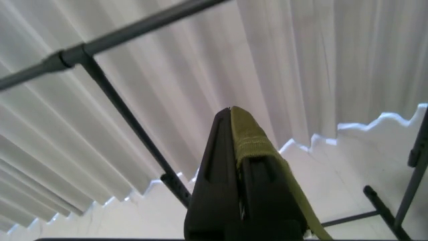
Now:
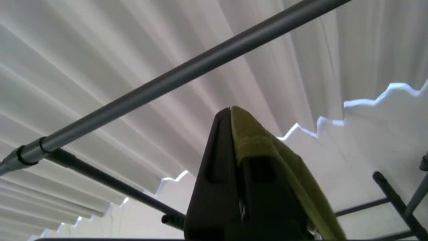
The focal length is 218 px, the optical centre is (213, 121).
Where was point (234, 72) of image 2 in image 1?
[241, 75]
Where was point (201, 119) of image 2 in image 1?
[203, 120]
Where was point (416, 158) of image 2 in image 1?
[406, 178]
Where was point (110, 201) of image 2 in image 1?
[94, 199]
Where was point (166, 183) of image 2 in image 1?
[155, 185]
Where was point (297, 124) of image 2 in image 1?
[292, 140]
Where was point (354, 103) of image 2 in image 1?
[348, 126]
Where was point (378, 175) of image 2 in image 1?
[368, 189]
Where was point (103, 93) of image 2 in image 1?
[118, 75]
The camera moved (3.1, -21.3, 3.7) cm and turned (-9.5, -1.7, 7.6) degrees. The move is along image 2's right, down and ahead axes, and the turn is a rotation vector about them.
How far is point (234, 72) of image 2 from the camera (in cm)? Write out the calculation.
In image 1: (241, 75)
Lens distortion: small
Without the rotation = (241, 75) rotated by (9.5, 1.7, -7.6) degrees = (240, 31)
Parallax in y = 31 - 72 = -41 px
Pixels from centre = 31 - 121 = -90 px
Depth = (focal length · move down - pixels from centre · move ahead) / parallax = (218 · (-21.3) - (-90) · 3.7) / (-41) = (-4643.4 - (-333)) / (-41) = -4310.4 / (-41) = 105.1 cm
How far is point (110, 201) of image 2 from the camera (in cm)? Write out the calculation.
In image 1: (94, 199)
Lens distortion: small
Without the rotation = (94, 199) rotated by (9.5, 1.7, -7.6) degrees = (116, 173)
Parallax in y = 173 - 201 = -28 px
Pixels from centre = 173 - 121 = 52 px
Depth = (focal length · move down - pixels from centre · move ahead) / parallax = (218 · (-21.3) - 52 · 3.7) / (-28) = (-4643.4 - 192.4) / (-28) = -4835.8 / (-28) = 172.7 cm
